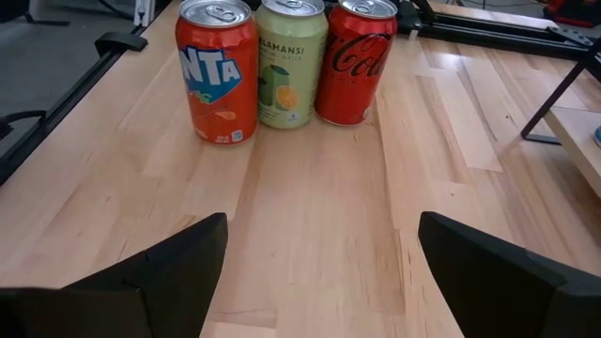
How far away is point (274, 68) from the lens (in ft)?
0.905

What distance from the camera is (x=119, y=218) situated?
246 mm

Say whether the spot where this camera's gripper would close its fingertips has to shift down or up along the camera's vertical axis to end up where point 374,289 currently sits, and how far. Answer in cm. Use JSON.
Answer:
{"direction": "down", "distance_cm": 7.2}

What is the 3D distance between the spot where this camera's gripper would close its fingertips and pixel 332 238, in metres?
0.154

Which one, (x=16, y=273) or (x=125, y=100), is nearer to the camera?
(x=16, y=273)

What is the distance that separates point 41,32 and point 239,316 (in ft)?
8.399

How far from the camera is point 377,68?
29.5 cm

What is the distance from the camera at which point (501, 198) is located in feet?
1.009

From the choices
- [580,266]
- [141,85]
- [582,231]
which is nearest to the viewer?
[580,266]

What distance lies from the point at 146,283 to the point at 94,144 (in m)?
0.292

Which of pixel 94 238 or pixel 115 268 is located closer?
pixel 115 268

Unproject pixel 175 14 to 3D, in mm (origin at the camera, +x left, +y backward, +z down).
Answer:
(199, -487, -253)

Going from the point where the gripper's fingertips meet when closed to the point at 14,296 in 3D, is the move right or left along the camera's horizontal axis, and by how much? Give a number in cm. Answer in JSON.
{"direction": "left", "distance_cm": 4.4}

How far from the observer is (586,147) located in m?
0.302

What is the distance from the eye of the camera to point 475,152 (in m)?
0.350

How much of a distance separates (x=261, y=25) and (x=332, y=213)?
0.173 m

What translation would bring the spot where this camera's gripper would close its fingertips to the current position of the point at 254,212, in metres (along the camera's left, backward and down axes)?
(0.049, -0.155, 0.018)

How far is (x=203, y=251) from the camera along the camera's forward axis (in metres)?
0.085

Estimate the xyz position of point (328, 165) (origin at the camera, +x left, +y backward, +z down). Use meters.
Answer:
(-0.030, -0.309, -0.005)

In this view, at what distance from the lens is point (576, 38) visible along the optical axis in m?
0.547

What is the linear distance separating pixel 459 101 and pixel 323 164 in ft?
0.784

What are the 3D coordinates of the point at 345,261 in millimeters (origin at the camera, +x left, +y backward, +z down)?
(-38, -244, 73)

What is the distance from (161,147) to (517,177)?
0.379 metres

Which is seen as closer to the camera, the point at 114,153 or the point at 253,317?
the point at 253,317

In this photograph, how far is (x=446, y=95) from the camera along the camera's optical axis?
0.421 m

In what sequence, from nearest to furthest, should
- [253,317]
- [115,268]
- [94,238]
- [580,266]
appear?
[115,268] → [253,317] → [94,238] → [580,266]

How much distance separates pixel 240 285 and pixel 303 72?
19.0 cm
